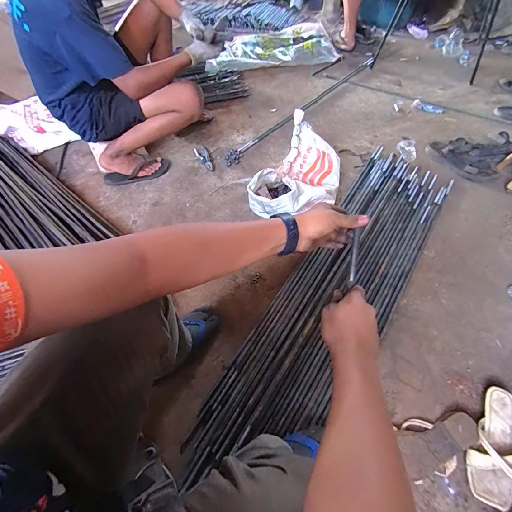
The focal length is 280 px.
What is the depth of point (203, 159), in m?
1.226
